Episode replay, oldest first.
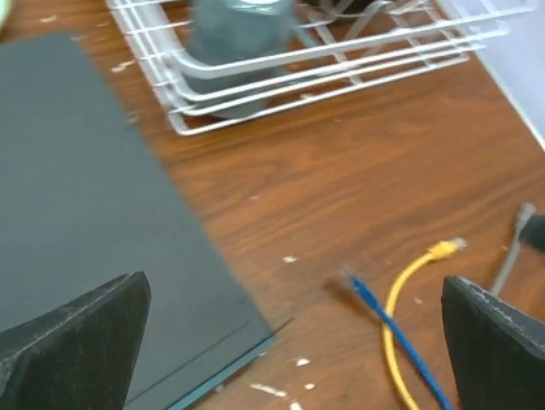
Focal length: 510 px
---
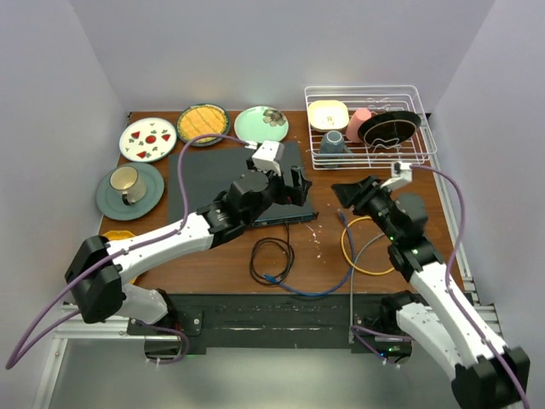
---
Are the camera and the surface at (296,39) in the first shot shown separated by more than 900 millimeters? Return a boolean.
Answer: False
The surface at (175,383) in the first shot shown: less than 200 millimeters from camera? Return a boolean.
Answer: False
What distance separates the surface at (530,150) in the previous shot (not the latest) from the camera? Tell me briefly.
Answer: 569 millimeters, roughly.
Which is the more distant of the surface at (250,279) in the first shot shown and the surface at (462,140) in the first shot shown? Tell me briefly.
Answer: That's the surface at (462,140) in the first shot shown.
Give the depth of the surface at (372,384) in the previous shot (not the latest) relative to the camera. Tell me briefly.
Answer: The camera is 391 millimeters from the surface at (372,384) in the previous shot (not the latest).
